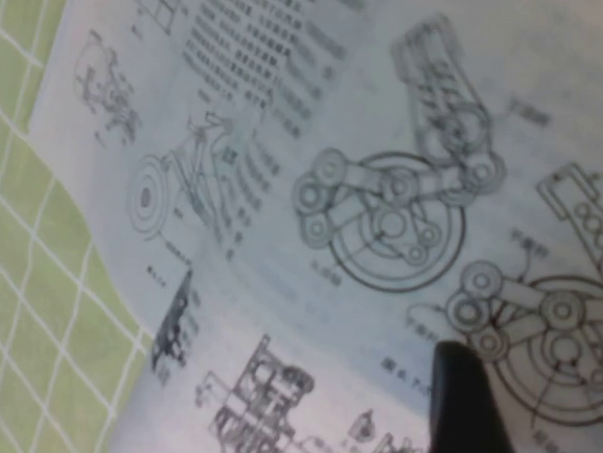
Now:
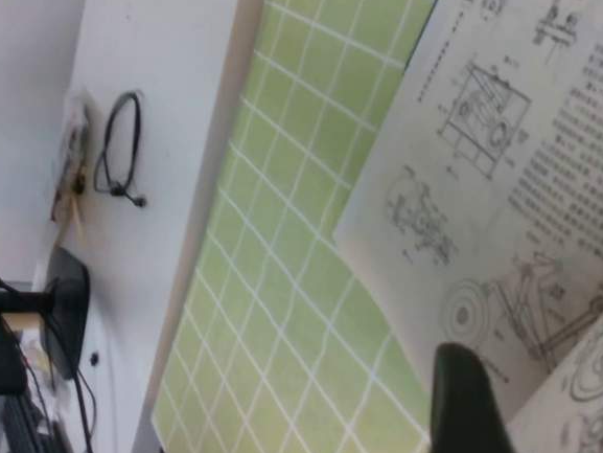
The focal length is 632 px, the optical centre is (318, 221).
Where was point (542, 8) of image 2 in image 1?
out of view
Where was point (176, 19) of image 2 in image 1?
out of view
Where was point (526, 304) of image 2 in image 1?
[201, 174]
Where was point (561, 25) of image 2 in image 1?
out of view
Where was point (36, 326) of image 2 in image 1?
out of view
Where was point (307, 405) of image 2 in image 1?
[18, 328]
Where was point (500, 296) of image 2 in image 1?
[177, 169]
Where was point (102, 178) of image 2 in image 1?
out of view
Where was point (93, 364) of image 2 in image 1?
out of view
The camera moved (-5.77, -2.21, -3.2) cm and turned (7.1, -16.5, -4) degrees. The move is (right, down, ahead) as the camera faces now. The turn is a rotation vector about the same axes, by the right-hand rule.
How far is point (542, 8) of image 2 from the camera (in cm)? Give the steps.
Same point in image 1: out of view, so can't triangulate
Depth ≈ 27.9 cm
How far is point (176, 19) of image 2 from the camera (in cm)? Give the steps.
Same point in image 1: out of view, so can't triangulate
Depth ≈ 71.1 cm
